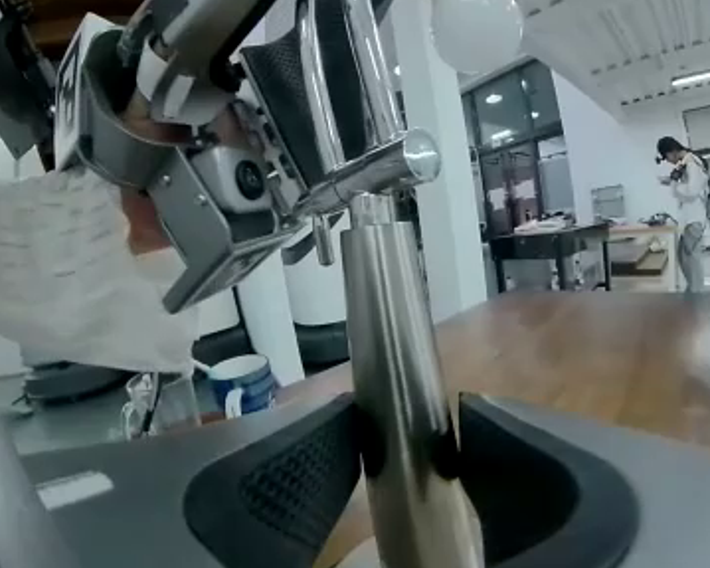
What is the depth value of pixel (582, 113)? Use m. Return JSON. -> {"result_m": 3.38}
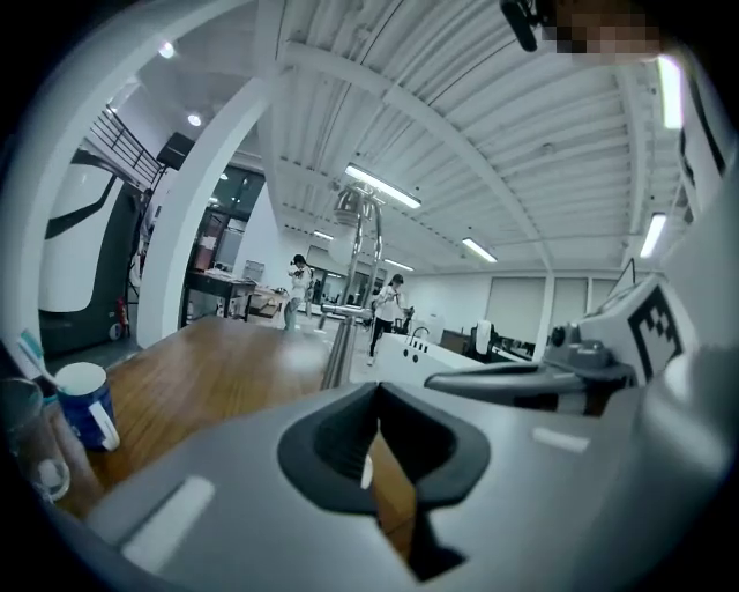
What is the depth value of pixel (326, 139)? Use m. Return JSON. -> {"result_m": 1.59}
